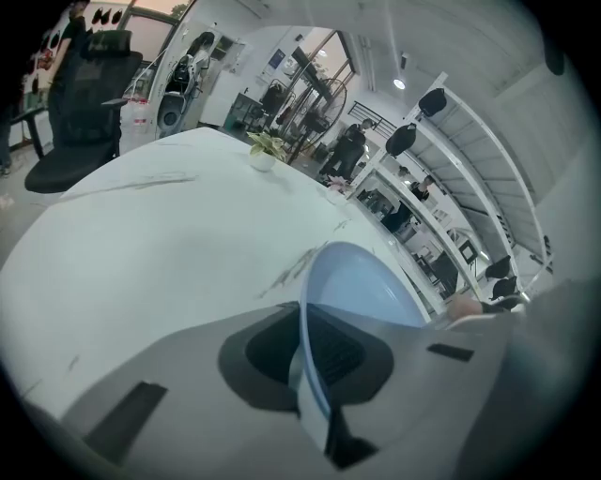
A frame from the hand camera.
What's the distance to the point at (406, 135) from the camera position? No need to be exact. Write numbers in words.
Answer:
sixty-six centimetres
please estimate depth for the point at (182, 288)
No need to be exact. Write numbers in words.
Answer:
eight centimetres
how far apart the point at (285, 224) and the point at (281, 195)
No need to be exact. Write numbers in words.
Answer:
nine centimetres
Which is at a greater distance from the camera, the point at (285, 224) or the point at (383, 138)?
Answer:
the point at (383, 138)
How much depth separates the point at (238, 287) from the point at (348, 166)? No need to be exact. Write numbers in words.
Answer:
one hundred eighty-one centimetres
